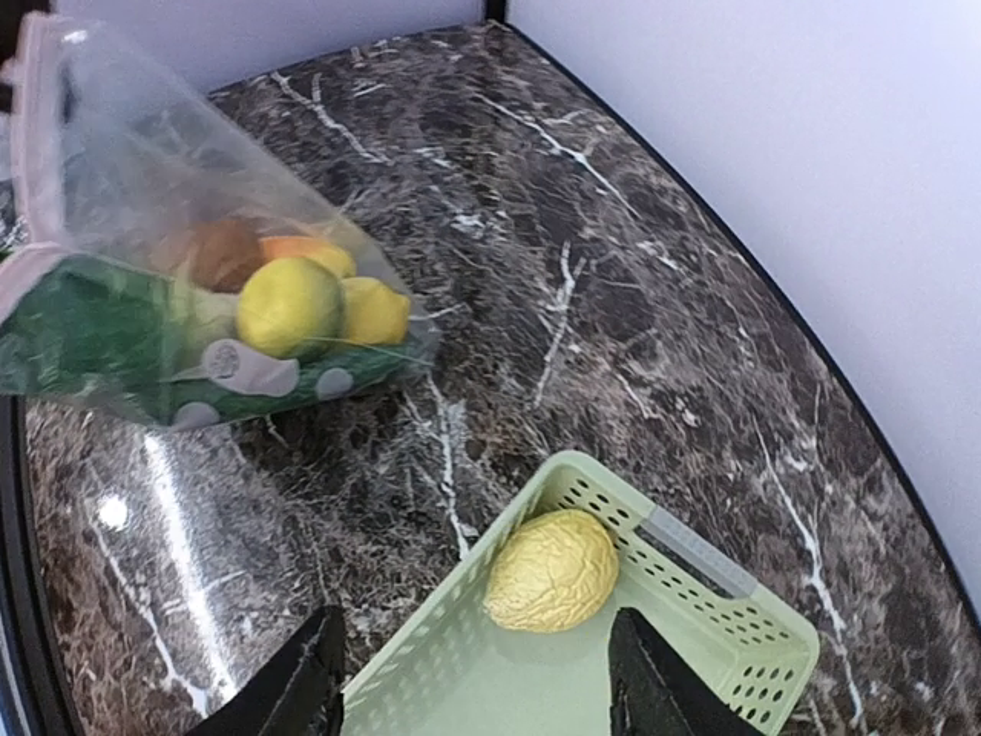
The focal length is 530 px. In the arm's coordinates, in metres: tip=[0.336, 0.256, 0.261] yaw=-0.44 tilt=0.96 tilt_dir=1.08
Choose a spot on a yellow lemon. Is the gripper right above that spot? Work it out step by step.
Yellow lemon: pixel (376, 310)
Where the gripper would land: (453, 636)
Gap right in the image ≈ -0.056 m
Gap up in the image ≈ 0.209 m
Image right, in the arm's axes = (cos(yaw), sin(yaw)) = (cos(-0.44), sin(-0.44)) = (0.905, -0.426)
Image up, in the arm's axes = (-sin(yaw), cos(yaw)) = (0.426, 0.905)
Move = gap right · image right + gap up · image up = -0.056 · (0.905, -0.426) + 0.209 · (0.426, 0.905) = (0.038, 0.213) m
New position = tip + move = (0.336, 0.256) + (0.038, 0.213) = (0.374, 0.469) m
Length of the move = √(0.038² + 0.213²) = 0.216 m
Lined up (within 0.02 m)? 0.216 ≥ 0.02, so no
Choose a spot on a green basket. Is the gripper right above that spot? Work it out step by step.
Green basket: pixel (454, 673)
Where the gripper would land: (453, 636)
Gap right in the image ≈ 0.001 m
Gap up in the image ≈ -0.025 m
Image right, in the arm's axes = (cos(yaw), sin(yaw)) = (cos(-0.44), sin(-0.44)) = (0.905, -0.426)
Image up, in the arm's axes = (-sin(yaw), cos(yaw)) = (0.426, 0.905)
Move = gap right · image right + gap up · image up = 0.001 · (0.905, -0.426) + (-0.025) · (0.426, 0.905) = (-0.010, -0.023) m
New position = tip + move = (0.336, 0.256) + (-0.010, -0.023) = (0.326, 0.233) m
Length of the move = √((-0.010)² + (-0.023)²) = 0.025 m
Lined up (within 0.02 m)? 0.025 ≥ 0.02, so no
